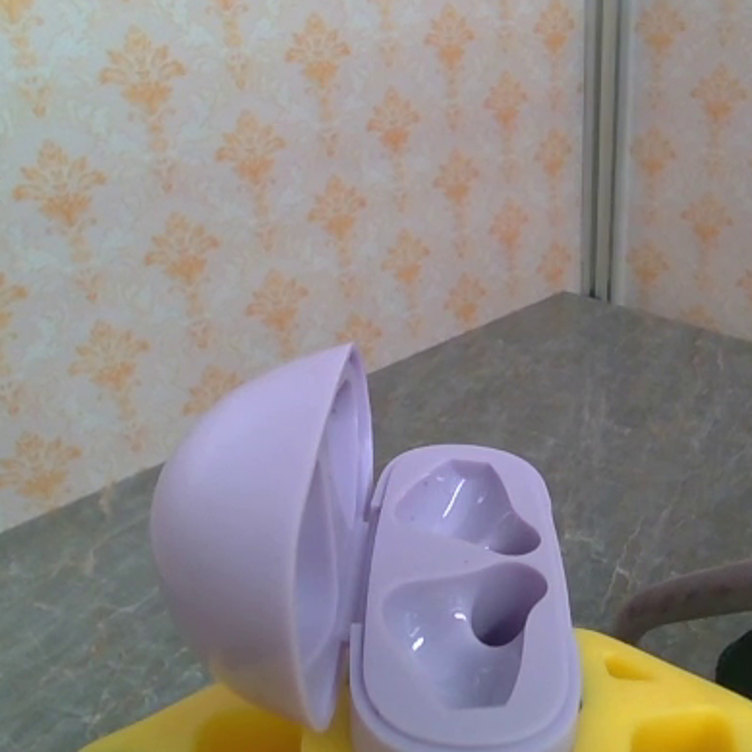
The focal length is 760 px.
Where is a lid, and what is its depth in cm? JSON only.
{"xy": [258, 551], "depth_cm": 6.0}
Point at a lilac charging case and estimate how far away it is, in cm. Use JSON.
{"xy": [464, 677], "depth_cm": 7.2}
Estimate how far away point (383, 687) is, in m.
0.065
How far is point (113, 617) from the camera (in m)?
0.453
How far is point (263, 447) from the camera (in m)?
0.065
